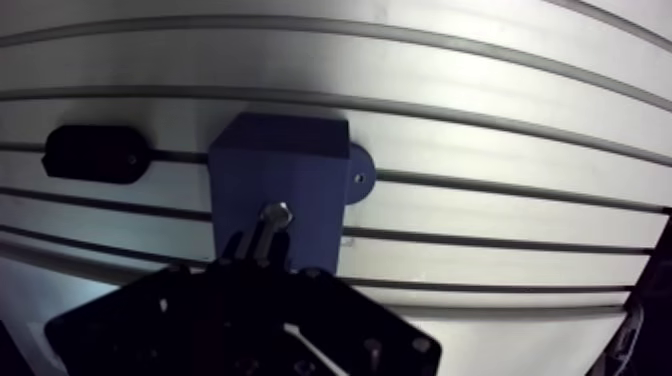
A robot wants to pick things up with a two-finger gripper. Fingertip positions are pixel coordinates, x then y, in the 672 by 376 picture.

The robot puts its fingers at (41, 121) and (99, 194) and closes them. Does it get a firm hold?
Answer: Yes

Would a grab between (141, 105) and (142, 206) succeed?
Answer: No

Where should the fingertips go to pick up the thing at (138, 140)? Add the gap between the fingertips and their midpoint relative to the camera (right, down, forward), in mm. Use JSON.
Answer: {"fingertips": [[91, 112], [100, 187]], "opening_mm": 65, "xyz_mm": [-190, -38, 265]}

